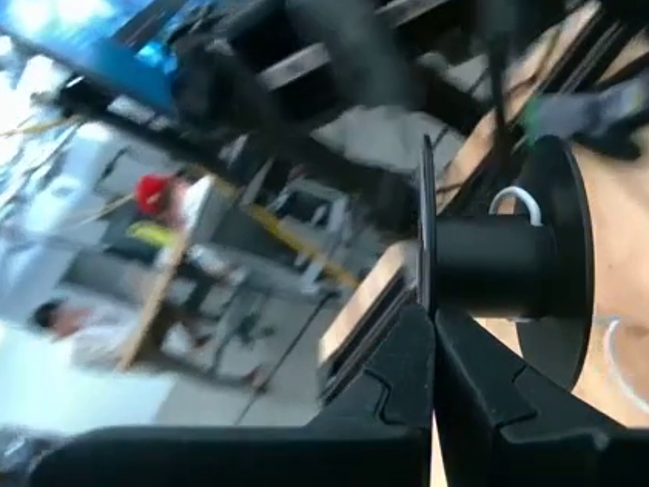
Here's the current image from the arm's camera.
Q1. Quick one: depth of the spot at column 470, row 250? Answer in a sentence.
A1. The distance between the lens and the spot at column 470, row 250 is 5.1 in.

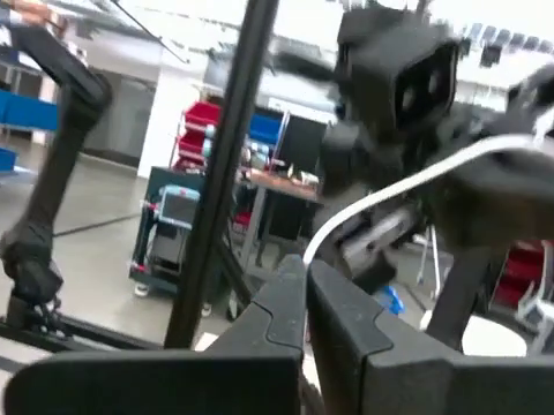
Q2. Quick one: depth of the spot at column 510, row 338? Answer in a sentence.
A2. The distance between the lens and the spot at column 510, row 338 is 62.9 in.

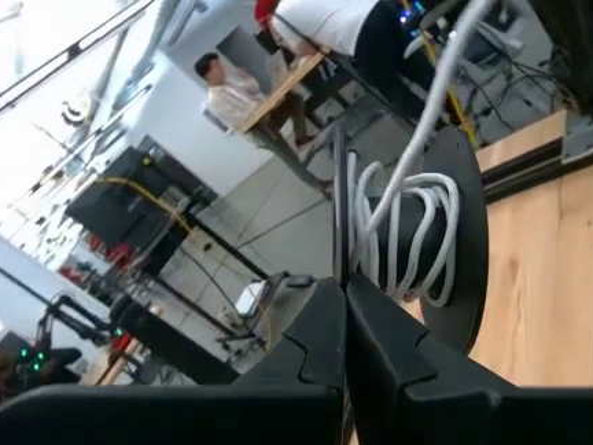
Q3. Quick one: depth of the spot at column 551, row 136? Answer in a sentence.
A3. The distance between the lens and the spot at column 551, row 136 is 28.0 in.

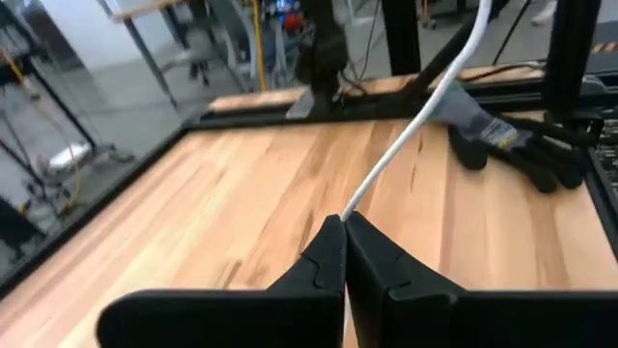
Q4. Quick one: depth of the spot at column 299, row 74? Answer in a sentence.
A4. The distance between the lens and the spot at column 299, row 74 is 21.8 in.

